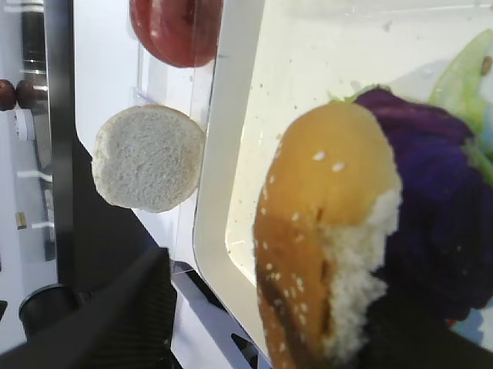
- How far forward is the bun @ (149, 146), measured from the fingertips along where the gripper points, in cm? Number only.
= 16.6
- How far laterally do the gripper fingers have to travel to be aligned with the bun @ (149, 146), in cm?
= left by 7.1
